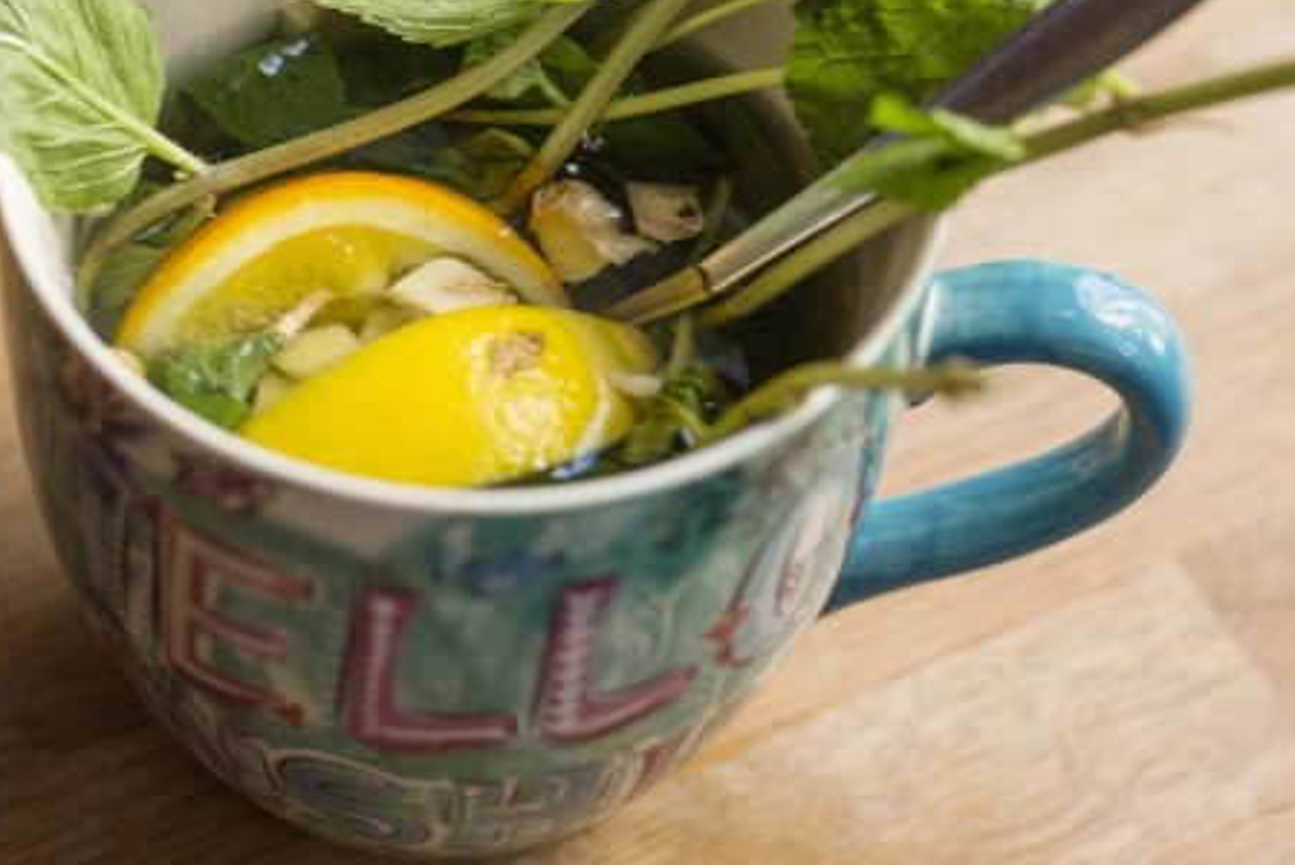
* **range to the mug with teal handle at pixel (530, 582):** 33.8 cm
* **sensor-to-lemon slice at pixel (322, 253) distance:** 38.2 cm
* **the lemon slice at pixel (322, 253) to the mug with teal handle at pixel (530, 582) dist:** 5.7 cm
